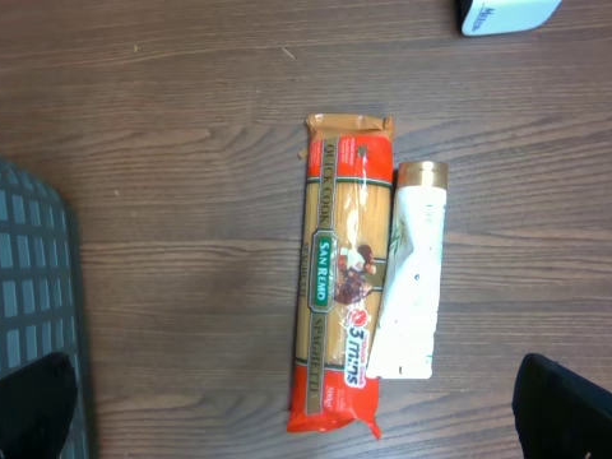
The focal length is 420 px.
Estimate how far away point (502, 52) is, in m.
0.44
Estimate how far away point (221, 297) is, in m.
0.44
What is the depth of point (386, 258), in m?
0.41
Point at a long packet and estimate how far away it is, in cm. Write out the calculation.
Position in the image: (344, 247)
Edge pixels: (334, 429), (352, 115)
Span in pixels = sqrt((352 - 334)^2 + (429 - 115)^2) = 315 px
True span: about 31.0 cm
Depth = focal length * true span / span in pixels = 420 * 31.0 / 315 = 41.3 cm
